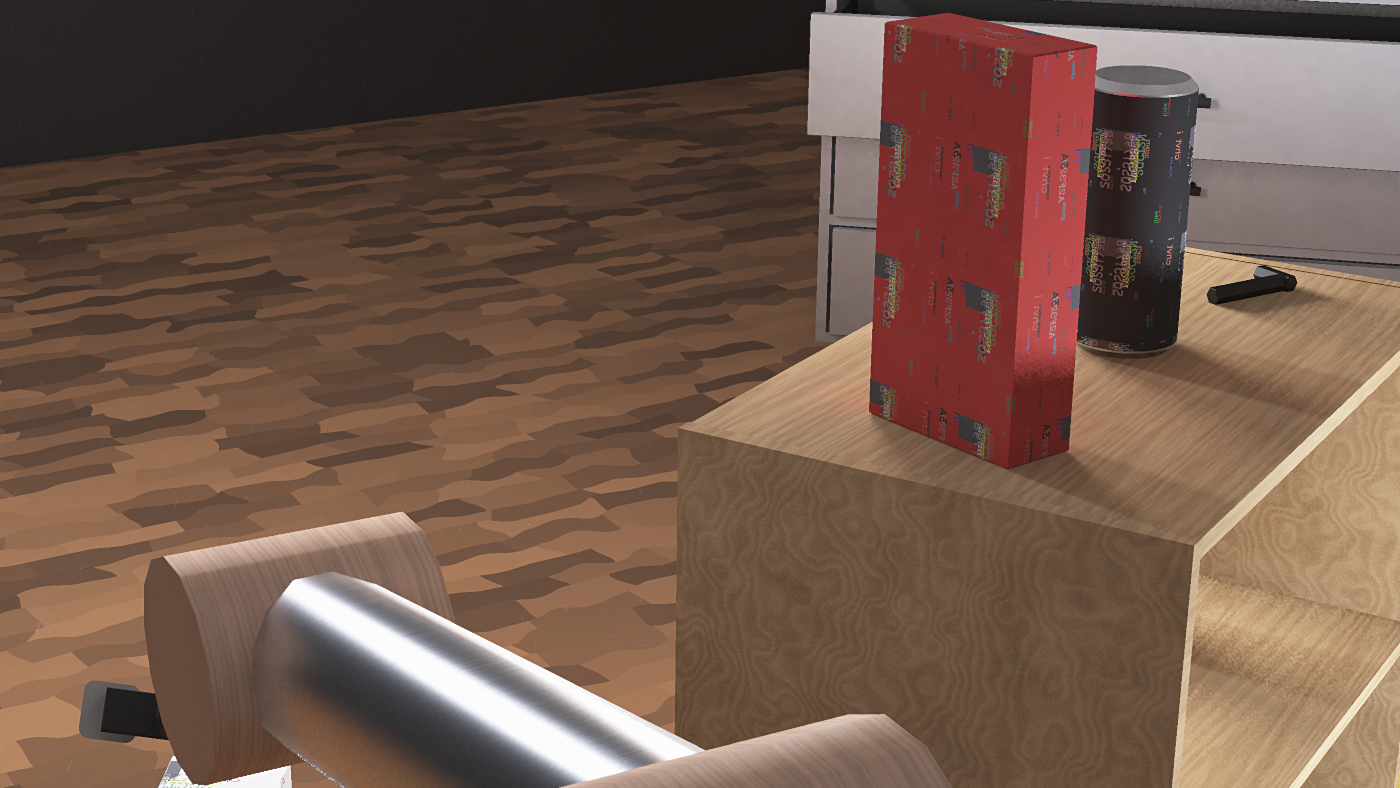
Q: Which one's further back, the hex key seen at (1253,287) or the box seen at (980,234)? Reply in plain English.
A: the hex key
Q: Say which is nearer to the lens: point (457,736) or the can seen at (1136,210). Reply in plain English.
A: It's point (457,736).
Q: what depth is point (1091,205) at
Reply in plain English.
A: Close to 1.117 m.
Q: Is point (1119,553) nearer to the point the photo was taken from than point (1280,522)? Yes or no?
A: yes
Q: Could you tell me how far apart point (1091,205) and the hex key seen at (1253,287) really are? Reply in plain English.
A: ~0.155 m
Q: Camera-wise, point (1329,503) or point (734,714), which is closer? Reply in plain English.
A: Pretty sure it's point (734,714).
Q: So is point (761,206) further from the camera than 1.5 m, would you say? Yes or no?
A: yes
